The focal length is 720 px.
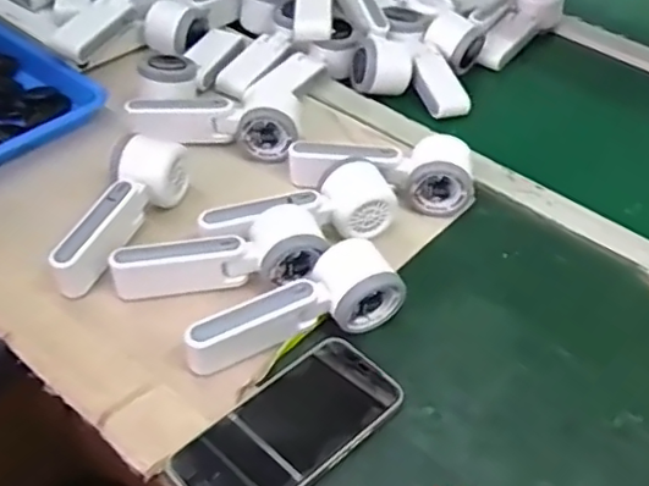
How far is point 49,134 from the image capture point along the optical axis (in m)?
0.697

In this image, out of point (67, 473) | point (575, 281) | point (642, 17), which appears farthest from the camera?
point (642, 17)

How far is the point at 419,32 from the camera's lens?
2.764ft

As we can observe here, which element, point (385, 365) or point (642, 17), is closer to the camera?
point (385, 365)

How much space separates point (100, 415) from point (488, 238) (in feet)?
1.174

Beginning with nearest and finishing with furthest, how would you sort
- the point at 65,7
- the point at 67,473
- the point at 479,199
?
1. the point at 479,199
2. the point at 65,7
3. the point at 67,473

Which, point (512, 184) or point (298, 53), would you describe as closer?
point (512, 184)

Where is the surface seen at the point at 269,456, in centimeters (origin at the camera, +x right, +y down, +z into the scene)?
(-3.6, 14.0, 46.4)

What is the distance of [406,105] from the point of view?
2.672 ft

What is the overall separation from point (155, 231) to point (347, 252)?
18.9cm

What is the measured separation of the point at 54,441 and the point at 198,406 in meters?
0.568

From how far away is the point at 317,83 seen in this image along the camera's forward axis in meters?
0.792

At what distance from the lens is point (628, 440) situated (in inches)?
19.79

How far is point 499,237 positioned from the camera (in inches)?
25.29

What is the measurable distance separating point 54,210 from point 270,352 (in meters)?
0.250

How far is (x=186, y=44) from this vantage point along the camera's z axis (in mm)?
800

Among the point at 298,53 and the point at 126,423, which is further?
the point at 298,53

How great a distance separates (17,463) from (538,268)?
738mm

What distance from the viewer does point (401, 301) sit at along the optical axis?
55.6 cm

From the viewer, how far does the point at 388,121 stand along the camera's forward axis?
81.1 centimetres

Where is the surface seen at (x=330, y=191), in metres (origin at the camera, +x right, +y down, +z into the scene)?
(0.005, -0.045, 0.622)

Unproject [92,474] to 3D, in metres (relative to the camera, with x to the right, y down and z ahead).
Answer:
(-0.334, 0.333, 1.018)

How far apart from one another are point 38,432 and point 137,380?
0.528 m
